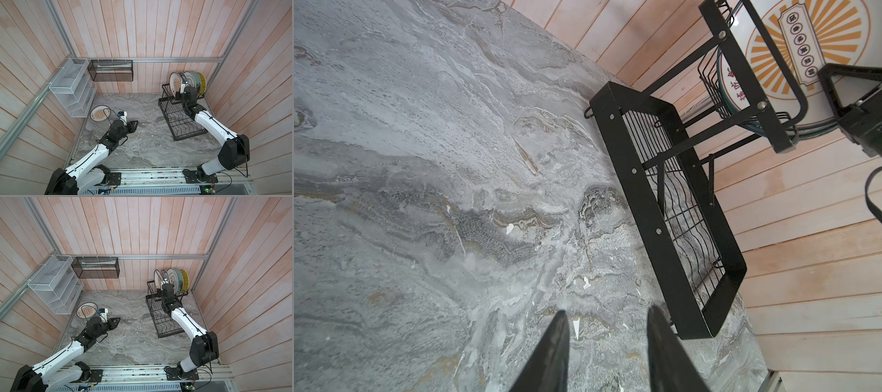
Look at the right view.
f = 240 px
(1) In the end effector's frame, what's the up/down move from the current aim to the orange-sunburst plate at pixel (811,31) (cm)? No need to be exact.
Solution: 11 up
(2) Checking alignment with the orange-sunburst plate at pixel (811,31): does the arm go left or right?
Solution: right
(3) Approach-axis distance from fingertips to the orange-sunburst plate at pixel (811,31), please. In cm, please. No need to be exact. Number only.
Solution: 29
